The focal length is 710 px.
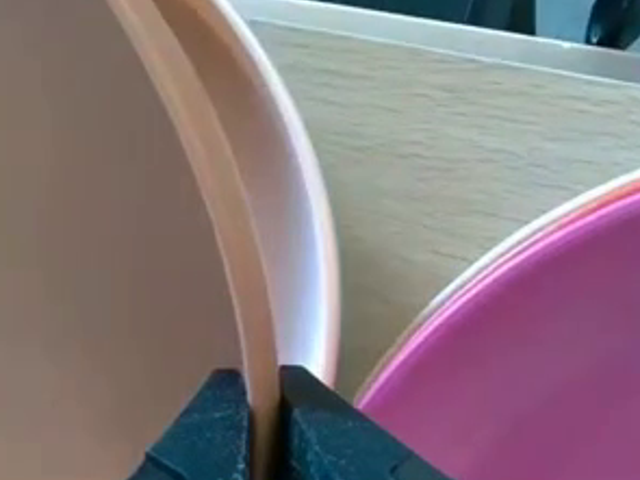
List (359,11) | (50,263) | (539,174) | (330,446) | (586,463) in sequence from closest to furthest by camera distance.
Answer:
(330,446), (50,263), (586,463), (539,174), (359,11)

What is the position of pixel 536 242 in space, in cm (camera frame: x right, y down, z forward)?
(3.5, 0.1, 12.5)

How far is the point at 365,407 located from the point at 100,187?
0.200 ft

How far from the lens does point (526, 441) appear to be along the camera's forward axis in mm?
139

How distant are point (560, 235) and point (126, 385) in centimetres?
7.7

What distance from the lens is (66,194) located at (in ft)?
0.372

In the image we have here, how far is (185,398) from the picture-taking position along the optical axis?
11.4 cm

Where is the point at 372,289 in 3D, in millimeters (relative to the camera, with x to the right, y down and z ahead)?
(11, 12, 168)

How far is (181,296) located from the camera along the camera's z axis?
109mm

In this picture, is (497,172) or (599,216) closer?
(599,216)

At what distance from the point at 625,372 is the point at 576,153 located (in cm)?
5.0

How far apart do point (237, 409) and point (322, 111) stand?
0.099 meters

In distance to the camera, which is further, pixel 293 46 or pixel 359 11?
pixel 359 11

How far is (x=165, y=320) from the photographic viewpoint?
0.112 metres

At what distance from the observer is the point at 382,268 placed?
168mm

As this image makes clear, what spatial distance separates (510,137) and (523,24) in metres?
0.547

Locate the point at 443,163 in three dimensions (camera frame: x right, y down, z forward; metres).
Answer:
(0.027, -0.017, 0.166)

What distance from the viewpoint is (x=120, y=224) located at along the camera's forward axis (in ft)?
0.364

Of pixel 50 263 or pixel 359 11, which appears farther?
pixel 359 11

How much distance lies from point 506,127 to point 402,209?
2.8cm

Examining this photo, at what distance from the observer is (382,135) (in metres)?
0.168

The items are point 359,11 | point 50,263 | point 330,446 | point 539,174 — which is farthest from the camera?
point 359,11

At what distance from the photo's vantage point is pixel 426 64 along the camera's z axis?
0.167m
